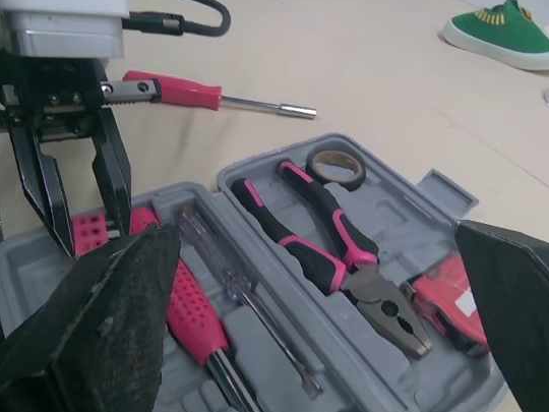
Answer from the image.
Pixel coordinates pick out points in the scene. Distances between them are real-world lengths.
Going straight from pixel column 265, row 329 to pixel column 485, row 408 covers 11 centimetres.
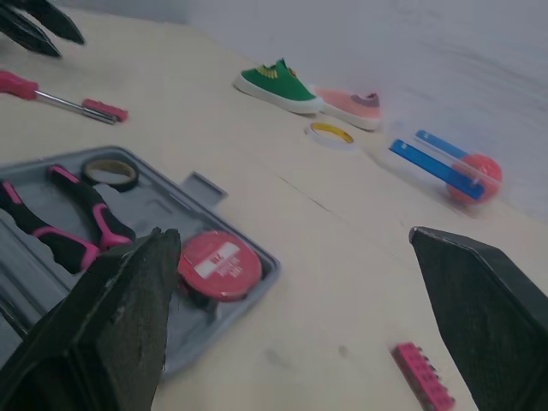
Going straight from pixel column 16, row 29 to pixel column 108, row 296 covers 50 centimetres.
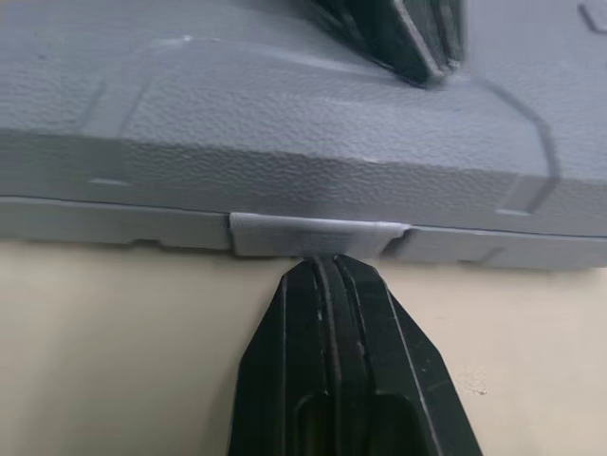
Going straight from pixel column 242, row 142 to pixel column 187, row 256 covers 5 centimetres.
